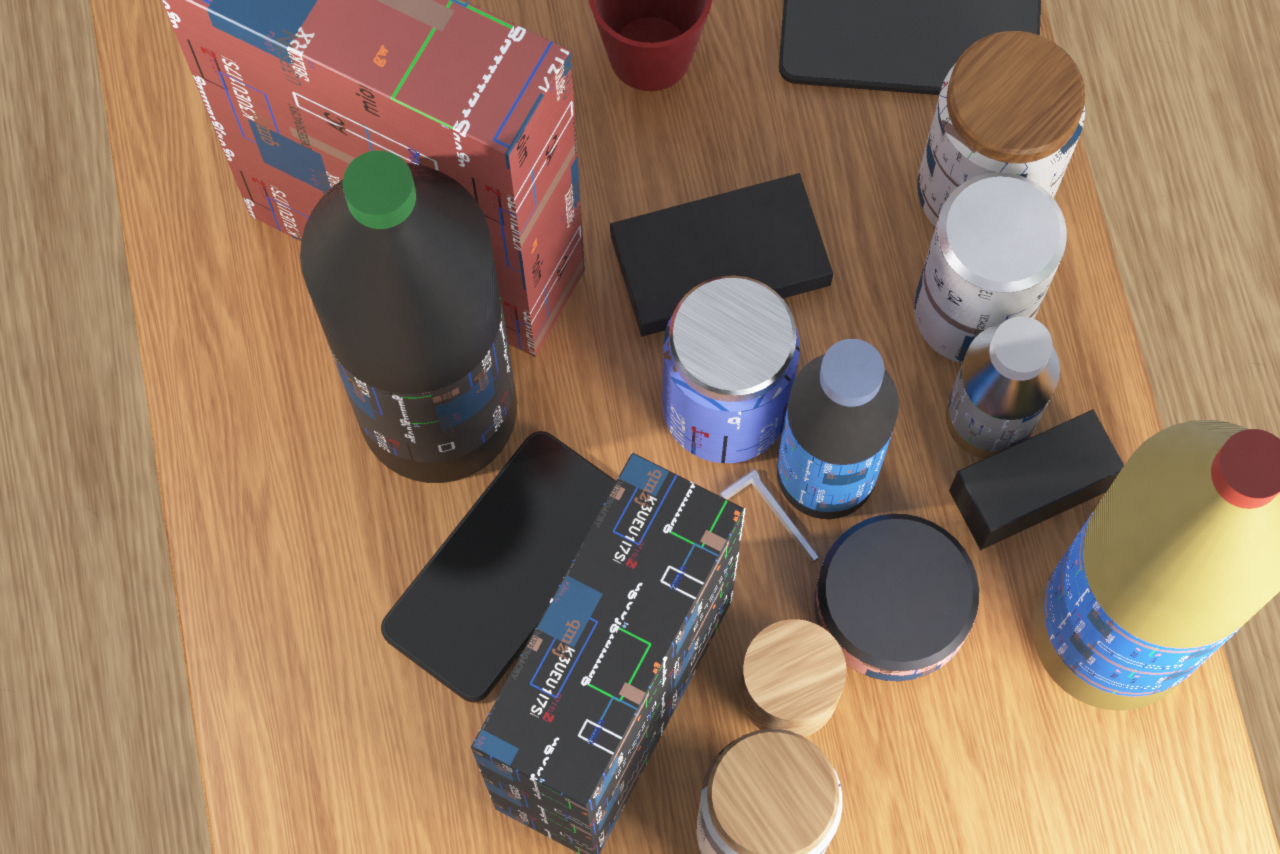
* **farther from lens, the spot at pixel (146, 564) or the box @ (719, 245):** the spot at pixel (146, 564)
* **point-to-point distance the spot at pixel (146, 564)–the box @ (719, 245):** 1.09 m
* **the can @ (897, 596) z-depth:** 1.25 m
